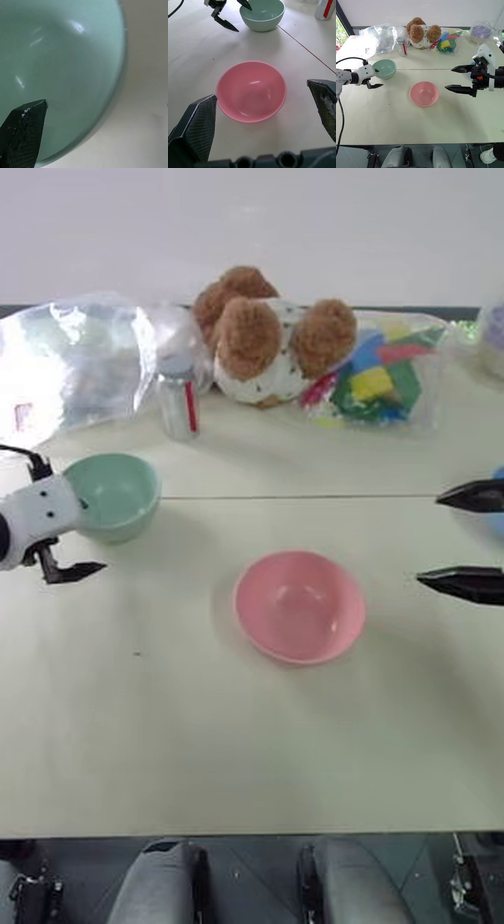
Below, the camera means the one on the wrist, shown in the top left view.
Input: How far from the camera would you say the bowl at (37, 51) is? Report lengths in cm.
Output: Approximately 16.4 centimetres.
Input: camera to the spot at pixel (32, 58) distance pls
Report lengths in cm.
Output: Approximately 16.5 centimetres.
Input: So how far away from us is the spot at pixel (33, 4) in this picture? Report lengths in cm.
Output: Approximately 14.5 centimetres.
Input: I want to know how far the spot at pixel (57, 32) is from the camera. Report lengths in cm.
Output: Approximately 15.5 centimetres.
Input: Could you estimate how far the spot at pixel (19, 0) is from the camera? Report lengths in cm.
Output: Approximately 14.4 centimetres.
